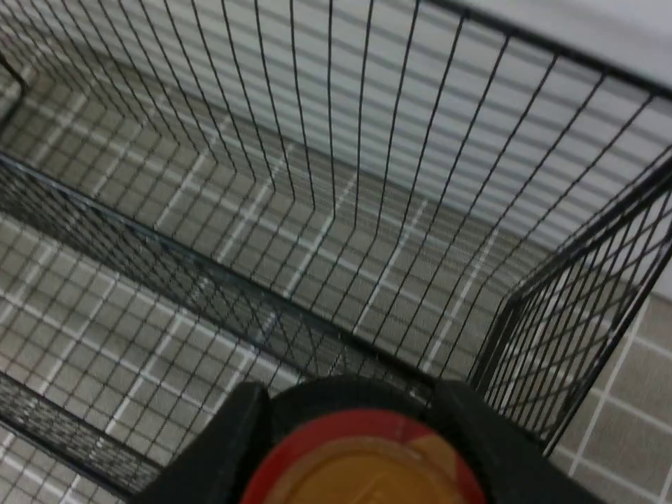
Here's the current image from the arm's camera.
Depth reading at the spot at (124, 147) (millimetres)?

436 mm.

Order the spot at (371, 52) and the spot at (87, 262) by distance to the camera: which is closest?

The spot at (371, 52), by the look of it.

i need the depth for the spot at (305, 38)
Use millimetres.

Somewhere near 320 mm.

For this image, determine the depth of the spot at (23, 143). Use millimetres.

The camera is 442 mm from the spot at (23, 143).

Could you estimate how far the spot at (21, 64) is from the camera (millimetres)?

It's roughly 459 mm from the lens.

